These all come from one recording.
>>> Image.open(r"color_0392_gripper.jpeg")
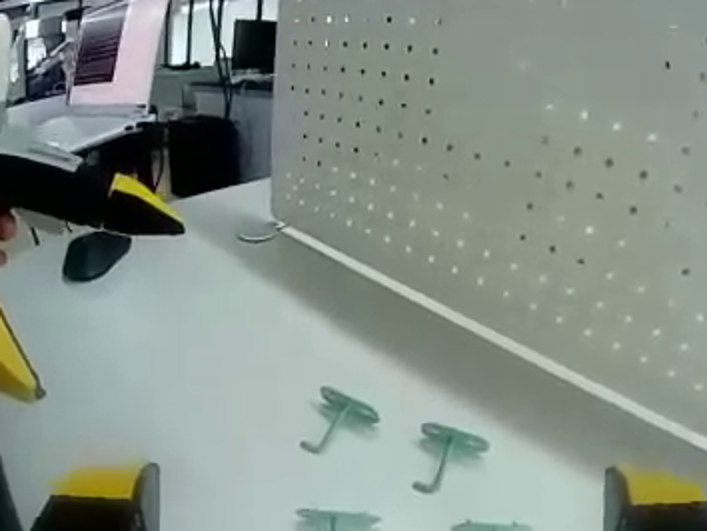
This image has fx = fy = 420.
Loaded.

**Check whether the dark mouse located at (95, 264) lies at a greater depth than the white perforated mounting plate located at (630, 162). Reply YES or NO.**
YES

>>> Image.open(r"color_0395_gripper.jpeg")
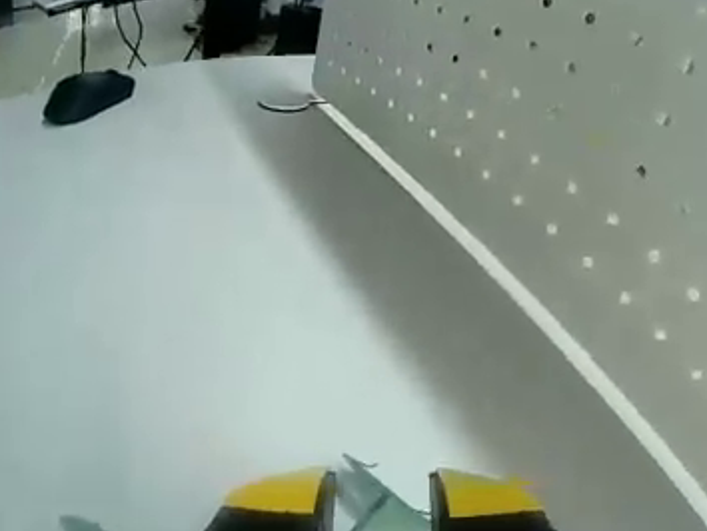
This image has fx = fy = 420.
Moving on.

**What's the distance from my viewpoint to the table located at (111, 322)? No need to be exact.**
Approx. 7 inches

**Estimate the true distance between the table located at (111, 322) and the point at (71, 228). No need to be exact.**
Approx. 3 inches

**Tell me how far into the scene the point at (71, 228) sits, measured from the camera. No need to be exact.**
Approx. 8 inches

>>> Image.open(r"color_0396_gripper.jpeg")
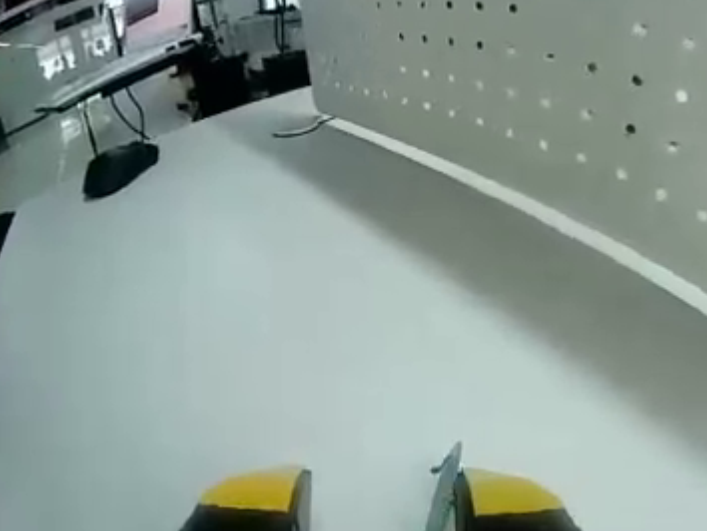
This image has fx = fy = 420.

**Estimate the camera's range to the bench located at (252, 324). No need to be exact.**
Approx. 8 inches

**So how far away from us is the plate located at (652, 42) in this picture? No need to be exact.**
Approx. 5 inches

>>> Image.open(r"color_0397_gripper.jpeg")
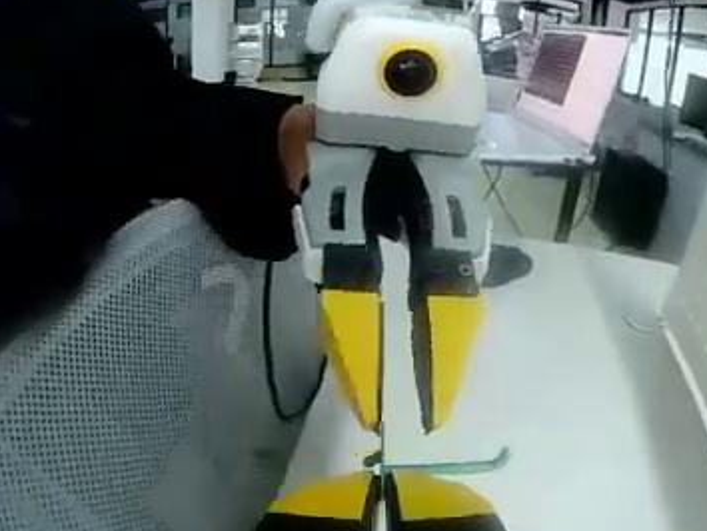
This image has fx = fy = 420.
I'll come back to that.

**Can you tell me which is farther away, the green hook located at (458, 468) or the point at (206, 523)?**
The green hook located at (458, 468)

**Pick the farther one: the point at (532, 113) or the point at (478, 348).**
The point at (532, 113)

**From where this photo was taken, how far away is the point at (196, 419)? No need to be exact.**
Approx. 10 inches

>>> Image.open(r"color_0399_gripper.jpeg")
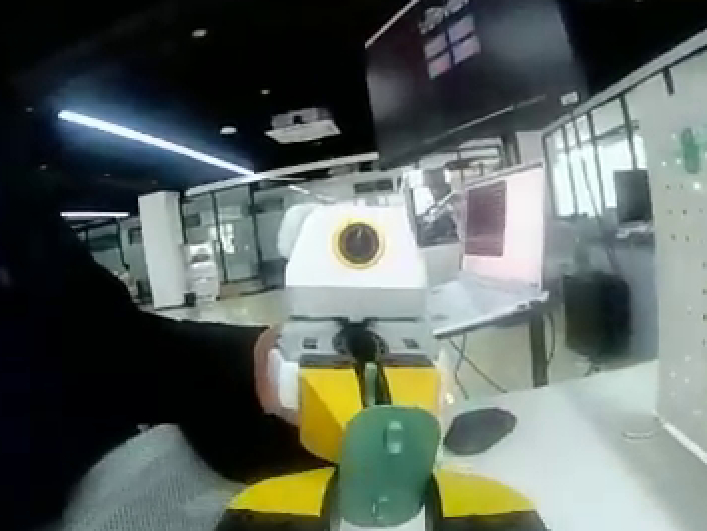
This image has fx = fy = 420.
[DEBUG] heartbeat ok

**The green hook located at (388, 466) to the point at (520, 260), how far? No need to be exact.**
Approx. 28 inches

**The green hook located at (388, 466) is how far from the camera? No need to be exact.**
Approx. 4 inches

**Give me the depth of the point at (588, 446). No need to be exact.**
Approx. 16 inches

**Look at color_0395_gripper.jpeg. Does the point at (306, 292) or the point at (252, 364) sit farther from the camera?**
The point at (306, 292)

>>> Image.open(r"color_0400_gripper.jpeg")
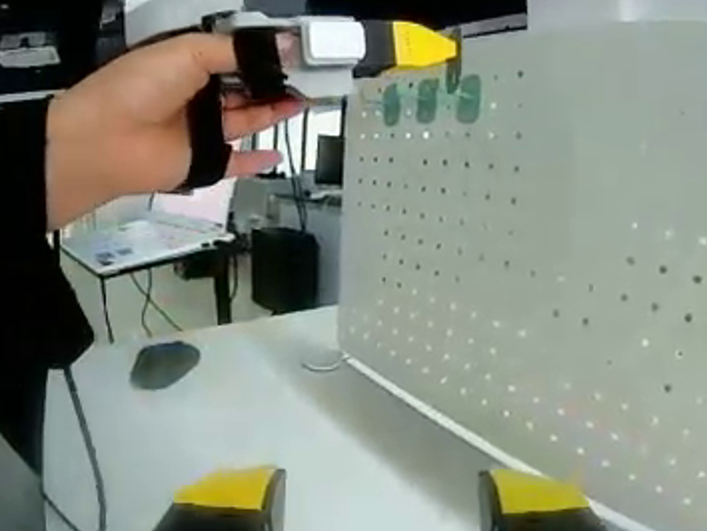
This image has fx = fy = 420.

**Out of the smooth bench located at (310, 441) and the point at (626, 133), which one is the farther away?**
The smooth bench located at (310, 441)

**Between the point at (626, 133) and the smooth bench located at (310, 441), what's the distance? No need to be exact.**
Approx. 14 inches

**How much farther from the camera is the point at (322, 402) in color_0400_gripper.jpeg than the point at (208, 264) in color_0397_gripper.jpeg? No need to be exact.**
5 inches

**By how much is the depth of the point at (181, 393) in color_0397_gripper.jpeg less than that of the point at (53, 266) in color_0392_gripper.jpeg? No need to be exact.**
6 inches

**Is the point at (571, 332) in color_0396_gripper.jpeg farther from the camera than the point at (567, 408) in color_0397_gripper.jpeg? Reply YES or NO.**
NO

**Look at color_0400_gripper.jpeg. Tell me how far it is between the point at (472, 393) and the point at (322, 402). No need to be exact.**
Approx. 7 inches

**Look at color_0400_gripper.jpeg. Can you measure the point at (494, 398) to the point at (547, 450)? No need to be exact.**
Approx. 3 inches

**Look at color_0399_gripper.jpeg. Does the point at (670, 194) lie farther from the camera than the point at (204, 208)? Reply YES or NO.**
NO

